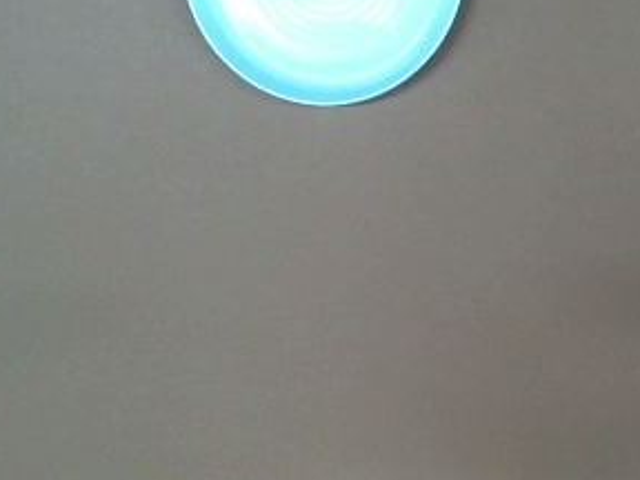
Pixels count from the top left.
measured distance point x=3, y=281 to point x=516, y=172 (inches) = 14.9
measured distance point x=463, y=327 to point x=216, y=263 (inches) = 7.1
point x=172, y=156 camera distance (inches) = 24.6
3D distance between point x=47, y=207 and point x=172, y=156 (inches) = 3.9
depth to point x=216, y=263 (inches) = 25.0
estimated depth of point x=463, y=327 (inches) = 23.8
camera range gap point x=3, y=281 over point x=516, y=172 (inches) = 3.9
